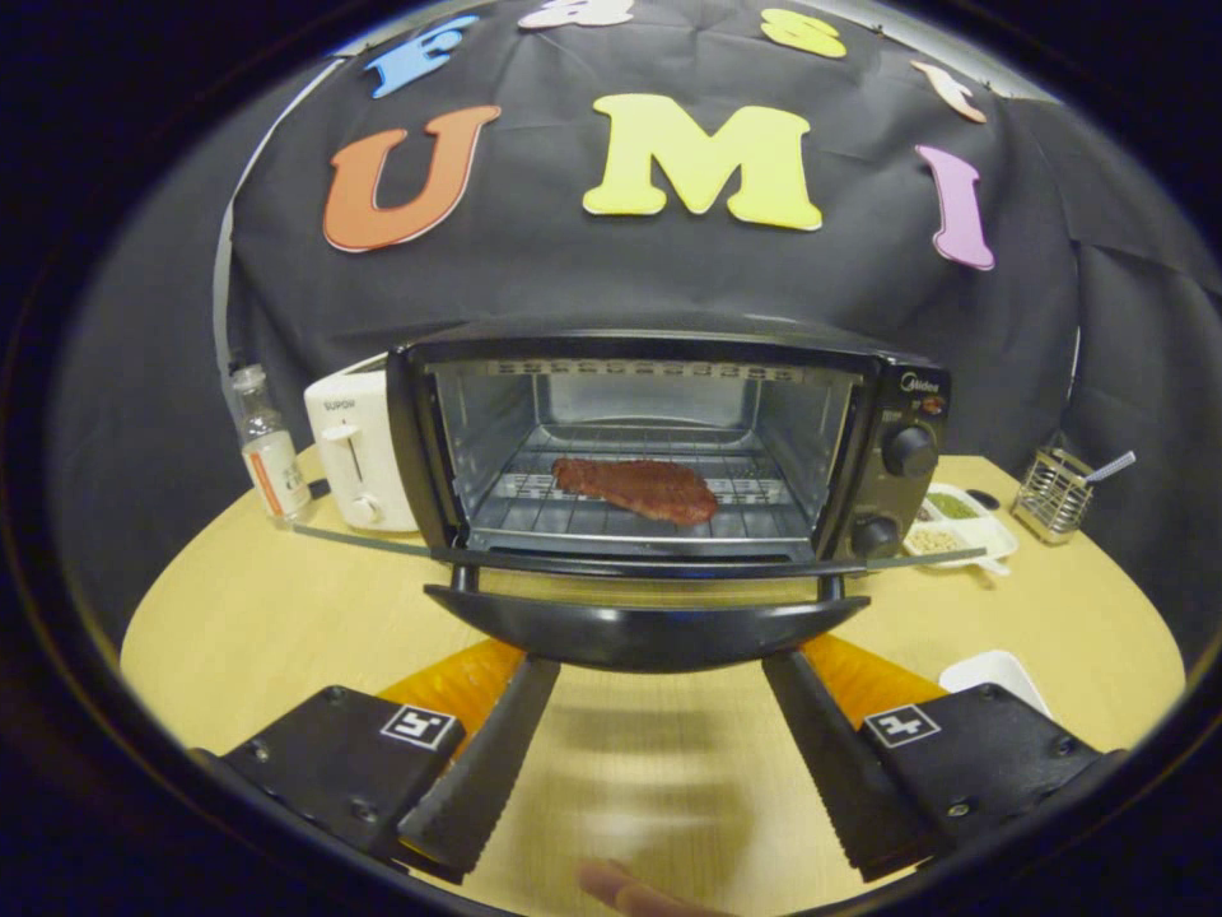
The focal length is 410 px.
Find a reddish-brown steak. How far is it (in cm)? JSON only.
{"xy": [638, 490], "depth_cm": 29.7}
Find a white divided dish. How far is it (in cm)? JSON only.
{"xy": [959, 526], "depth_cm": 34.4}
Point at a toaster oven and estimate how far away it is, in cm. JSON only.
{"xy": [667, 446], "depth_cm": 42.2}
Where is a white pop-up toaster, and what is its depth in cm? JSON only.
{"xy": [353, 452], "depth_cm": 27.1}
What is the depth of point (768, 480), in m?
0.352
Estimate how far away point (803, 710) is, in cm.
8.9
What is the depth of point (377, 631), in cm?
21.8
